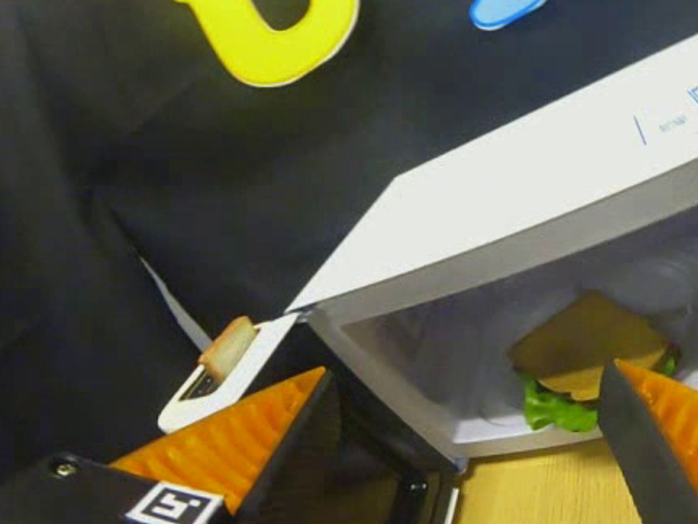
### How far away from the viewer does the point at (157, 455) sit, in metres?
0.109 meters

### I'm checking: the point at (585, 326) further than 0.2 meters from the camera? (Y/N)
Y

### What distance is the point at (398, 370) from the camera at, in metres?
0.385 meters

### How do the point at (153, 428) and the point at (579, 519) compare, which is closer to the camera?
the point at (579, 519)

